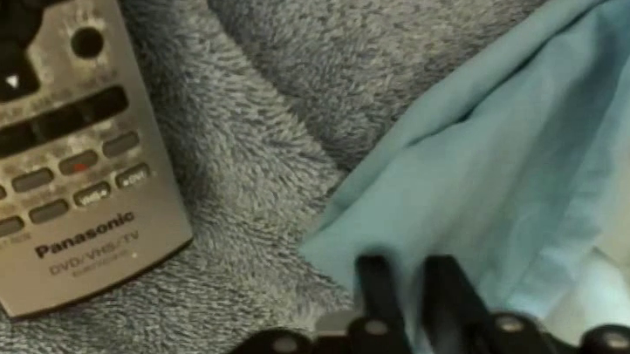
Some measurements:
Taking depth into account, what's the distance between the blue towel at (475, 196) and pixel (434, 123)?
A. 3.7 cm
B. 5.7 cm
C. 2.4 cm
C. 2.4 cm
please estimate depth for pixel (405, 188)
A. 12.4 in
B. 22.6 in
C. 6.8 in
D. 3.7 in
C. 6.8 in
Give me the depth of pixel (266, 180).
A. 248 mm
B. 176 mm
B. 176 mm
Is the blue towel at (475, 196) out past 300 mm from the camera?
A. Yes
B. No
B. No
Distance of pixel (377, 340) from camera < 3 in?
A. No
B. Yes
A. No
